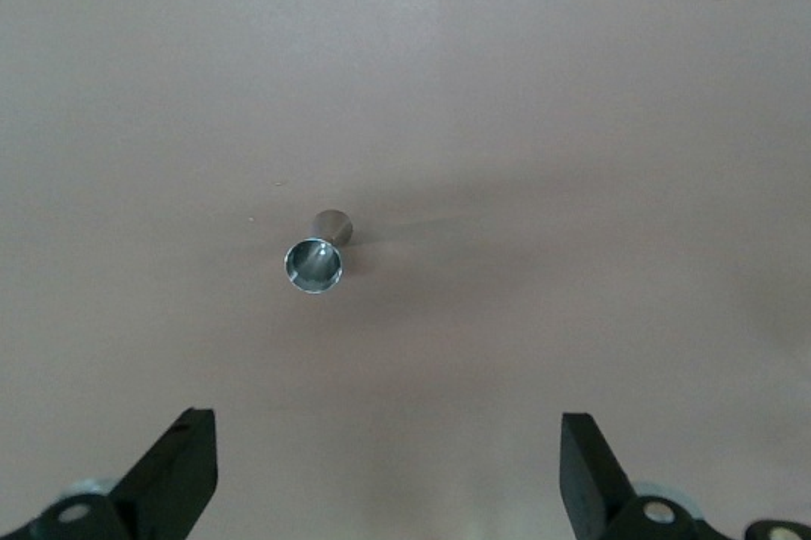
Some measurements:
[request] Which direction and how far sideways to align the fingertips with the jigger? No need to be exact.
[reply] Probably 0.09 m to the left.
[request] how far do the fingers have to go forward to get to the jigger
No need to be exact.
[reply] About 0.35 m.
